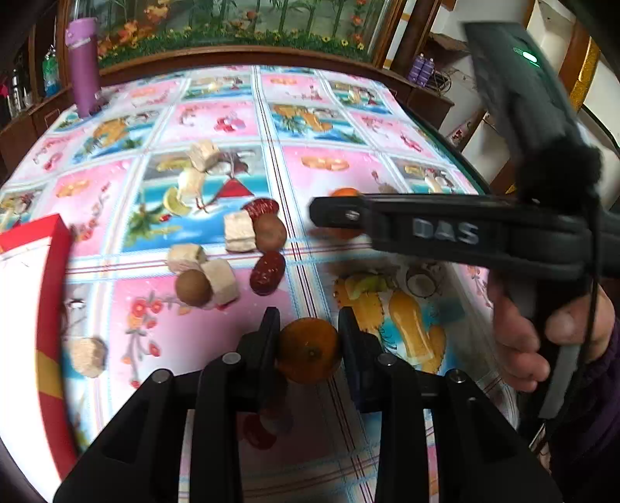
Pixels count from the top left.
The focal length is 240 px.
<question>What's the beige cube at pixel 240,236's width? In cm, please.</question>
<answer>1.8</answer>
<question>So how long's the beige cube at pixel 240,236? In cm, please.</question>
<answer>2.6</answer>
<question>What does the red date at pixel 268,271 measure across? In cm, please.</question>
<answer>1.8</answer>
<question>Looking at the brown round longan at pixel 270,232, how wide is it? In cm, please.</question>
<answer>2.0</answer>
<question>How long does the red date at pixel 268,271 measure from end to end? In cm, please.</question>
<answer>2.9</answer>
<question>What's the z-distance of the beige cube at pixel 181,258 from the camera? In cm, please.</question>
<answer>12.5</answer>
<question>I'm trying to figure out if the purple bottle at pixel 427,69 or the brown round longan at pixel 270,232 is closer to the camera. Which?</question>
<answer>brown round longan</answer>
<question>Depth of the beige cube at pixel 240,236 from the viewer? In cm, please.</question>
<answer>14.3</answer>
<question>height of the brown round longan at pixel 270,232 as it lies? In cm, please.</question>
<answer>2.2</answer>
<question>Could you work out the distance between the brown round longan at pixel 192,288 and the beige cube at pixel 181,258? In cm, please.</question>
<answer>2.1</answer>
